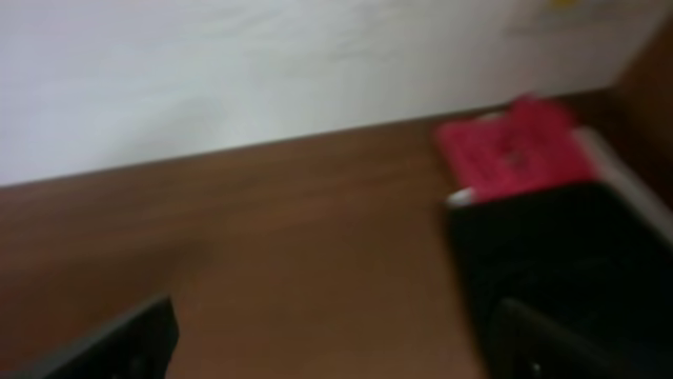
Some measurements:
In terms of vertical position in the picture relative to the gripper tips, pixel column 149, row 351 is further down.
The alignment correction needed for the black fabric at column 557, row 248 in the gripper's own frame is 9.9 inches right and 5.9 inches down.
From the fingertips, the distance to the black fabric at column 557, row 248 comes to 15.1 inches.
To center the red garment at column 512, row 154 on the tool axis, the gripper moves 9.3 inches right and 3.0 inches down.
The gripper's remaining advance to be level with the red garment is 14.3 inches.
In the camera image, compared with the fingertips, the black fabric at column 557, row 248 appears higher.
